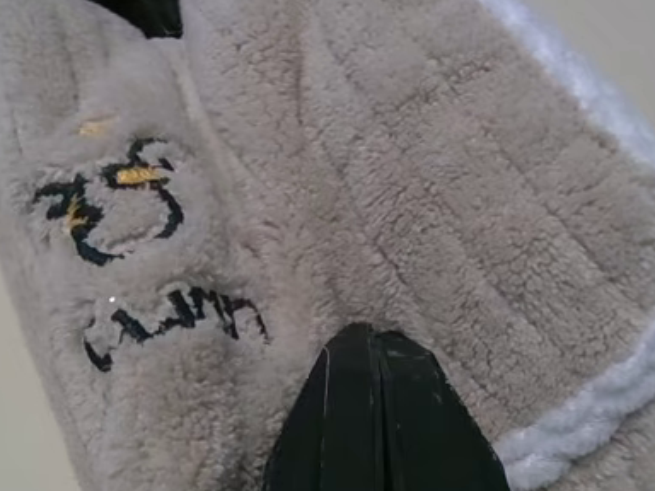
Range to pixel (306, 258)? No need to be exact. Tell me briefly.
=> It's roughly 0.14 m from the lens.
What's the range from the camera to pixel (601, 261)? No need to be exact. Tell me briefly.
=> It's 0.13 m away.
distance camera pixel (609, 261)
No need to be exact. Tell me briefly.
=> 0.13 m, roughly.
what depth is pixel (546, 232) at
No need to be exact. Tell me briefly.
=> 0.13 m.
